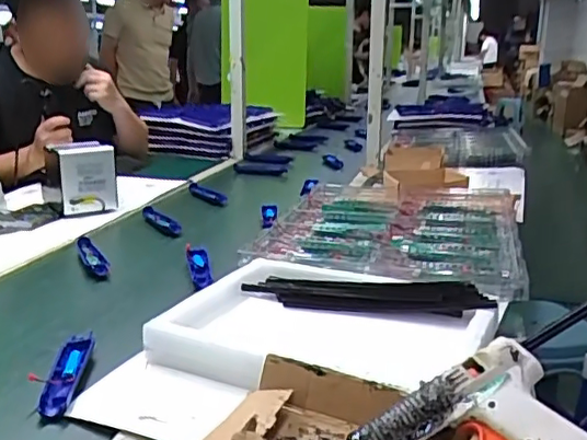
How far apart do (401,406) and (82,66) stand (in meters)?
1.218

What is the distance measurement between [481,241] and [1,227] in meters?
0.860

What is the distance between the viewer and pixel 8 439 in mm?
613

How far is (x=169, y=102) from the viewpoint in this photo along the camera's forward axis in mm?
2853

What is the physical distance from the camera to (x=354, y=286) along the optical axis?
838 mm

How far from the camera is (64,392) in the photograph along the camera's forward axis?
2.176 feet

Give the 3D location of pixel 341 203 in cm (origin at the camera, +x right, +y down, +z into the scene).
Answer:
(9.5, -3.4, 129.3)

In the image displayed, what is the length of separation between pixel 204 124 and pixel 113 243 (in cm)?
83.7

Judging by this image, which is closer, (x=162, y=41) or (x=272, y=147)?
(x=272, y=147)

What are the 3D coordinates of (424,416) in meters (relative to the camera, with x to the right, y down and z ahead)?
(0.106, 0.159, 0.528)

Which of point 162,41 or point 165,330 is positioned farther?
point 162,41

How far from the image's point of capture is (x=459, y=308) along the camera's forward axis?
0.783 meters

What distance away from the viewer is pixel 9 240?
1185 millimetres

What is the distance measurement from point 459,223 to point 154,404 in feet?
2.239

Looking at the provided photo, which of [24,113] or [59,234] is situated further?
[24,113]

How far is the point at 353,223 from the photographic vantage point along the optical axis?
46.29 inches

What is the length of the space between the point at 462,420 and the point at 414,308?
0.283 meters

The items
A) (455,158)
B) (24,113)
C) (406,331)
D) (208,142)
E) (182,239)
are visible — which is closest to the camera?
(406,331)

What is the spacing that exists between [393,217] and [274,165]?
0.658 m

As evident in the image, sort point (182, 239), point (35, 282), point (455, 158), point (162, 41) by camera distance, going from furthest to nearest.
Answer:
1. point (162, 41)
2. point (455, 158)
3. point (182, 239)
4. point (35, 282)

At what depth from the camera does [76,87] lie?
59.90 inches

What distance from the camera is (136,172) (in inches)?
71.70

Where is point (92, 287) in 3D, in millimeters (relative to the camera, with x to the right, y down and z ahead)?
(-313, 105, 984)
